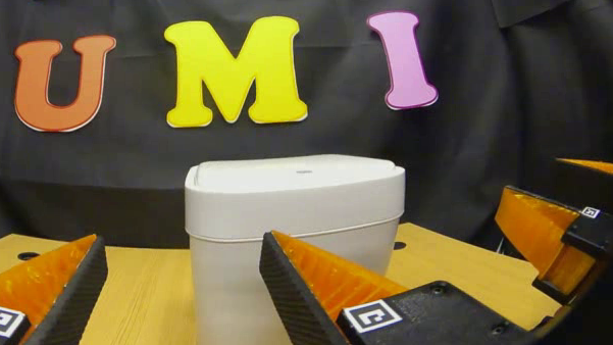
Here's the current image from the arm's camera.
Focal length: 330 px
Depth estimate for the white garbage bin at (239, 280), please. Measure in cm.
It's roughly 23.7 centimetres from the lens.
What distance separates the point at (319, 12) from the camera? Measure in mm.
Looks like 760 millimetres.
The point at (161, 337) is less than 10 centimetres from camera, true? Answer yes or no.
No.
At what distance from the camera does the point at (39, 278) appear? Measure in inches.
That's 3.3 inches.
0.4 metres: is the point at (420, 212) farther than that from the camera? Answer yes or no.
Yes.
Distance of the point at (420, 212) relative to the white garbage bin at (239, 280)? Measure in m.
About 0.722 metres, straight-line.
